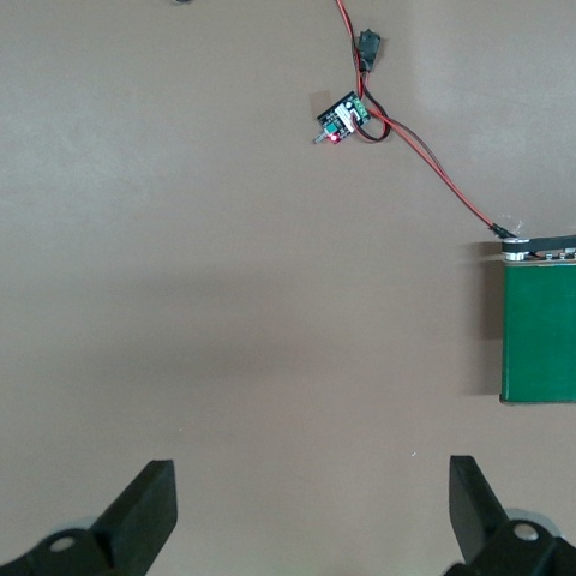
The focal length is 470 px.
> How much does the wrist need to advance for the fingertips to be even with the small circuit board seen at 347,113?
That'd be 35.9 cm.
> What is the two-direction offset between the gripper axis and the small circuit board seen at 347,113?
Jog 1.2 cm right and 22.6 cm up.
